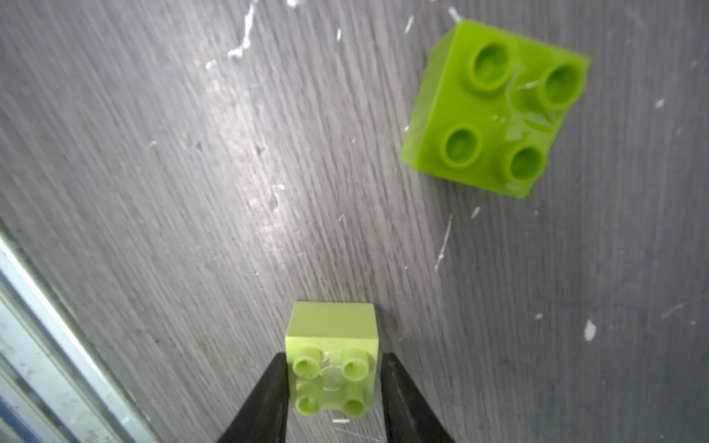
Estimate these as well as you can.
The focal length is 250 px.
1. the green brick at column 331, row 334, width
3.1 centimeters.
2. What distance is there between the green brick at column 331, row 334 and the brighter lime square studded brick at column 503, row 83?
8.3 centimeters.
